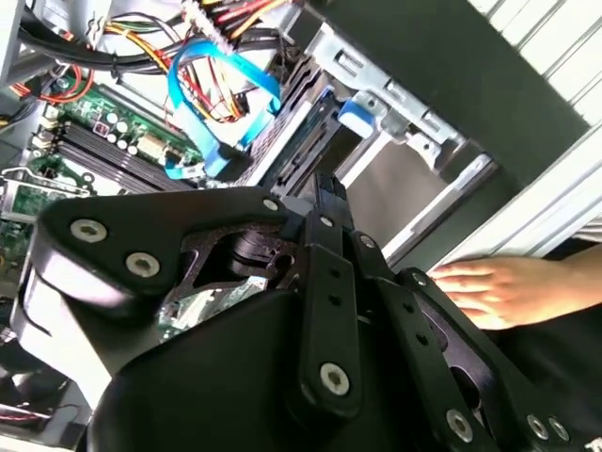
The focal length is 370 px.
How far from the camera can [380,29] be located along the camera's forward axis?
138 mm

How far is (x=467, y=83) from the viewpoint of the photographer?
15.0 centimetres

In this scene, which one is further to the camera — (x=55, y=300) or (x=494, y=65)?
(x=494, y=65)

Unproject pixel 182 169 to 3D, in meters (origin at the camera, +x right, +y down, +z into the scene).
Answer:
(-0.091, -0.042, 0.288)

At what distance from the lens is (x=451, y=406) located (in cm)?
7.1

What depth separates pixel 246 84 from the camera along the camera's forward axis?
0.304m

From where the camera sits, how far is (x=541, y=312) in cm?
41.9

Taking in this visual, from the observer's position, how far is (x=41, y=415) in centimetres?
31.7

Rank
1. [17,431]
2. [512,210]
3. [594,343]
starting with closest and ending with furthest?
[17,431]
[512,210]
[594,343]

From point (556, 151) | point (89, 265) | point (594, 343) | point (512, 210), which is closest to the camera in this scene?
point (89, 265)

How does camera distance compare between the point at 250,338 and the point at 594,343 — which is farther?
the point at 594,343

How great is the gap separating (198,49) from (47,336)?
0.485ft

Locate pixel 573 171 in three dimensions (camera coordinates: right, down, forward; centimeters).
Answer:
(27.7, -5.3, 37.3)

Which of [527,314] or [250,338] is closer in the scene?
[250,338]

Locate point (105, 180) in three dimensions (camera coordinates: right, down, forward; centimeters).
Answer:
(-18.0, -4.1, 34.3)

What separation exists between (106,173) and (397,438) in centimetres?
33.7

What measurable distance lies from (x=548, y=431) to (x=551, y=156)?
130mm

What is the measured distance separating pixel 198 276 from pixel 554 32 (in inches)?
13.91

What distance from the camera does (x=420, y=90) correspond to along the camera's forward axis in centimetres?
15.1

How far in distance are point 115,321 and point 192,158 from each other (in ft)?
0.922

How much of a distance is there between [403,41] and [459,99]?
0.113 feet

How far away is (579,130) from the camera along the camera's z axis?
16.1 centimetres

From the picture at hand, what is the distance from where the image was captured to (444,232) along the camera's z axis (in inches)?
7.56
